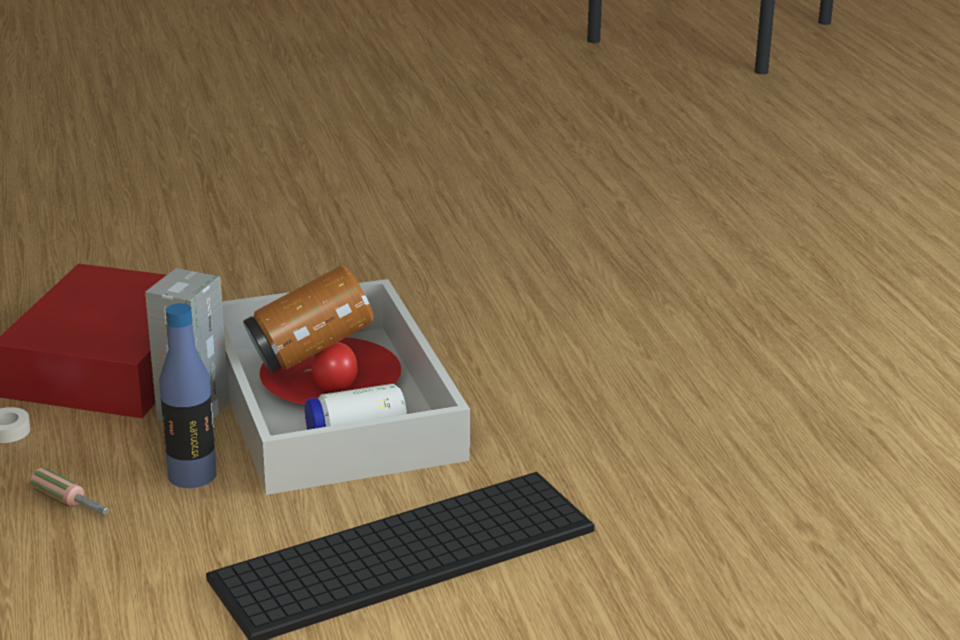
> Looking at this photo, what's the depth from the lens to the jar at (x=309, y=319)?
Measured from the camera, the jar at (x=309, y=319) is 2.18 metres away.
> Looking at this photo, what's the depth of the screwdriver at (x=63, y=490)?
Measured from the camera, the screwdriver at (x=63, y=490) is 2.01 metres away.
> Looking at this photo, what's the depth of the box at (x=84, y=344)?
Measured from the camera, the box at (x=84, y=344) is 2.21 metres away.
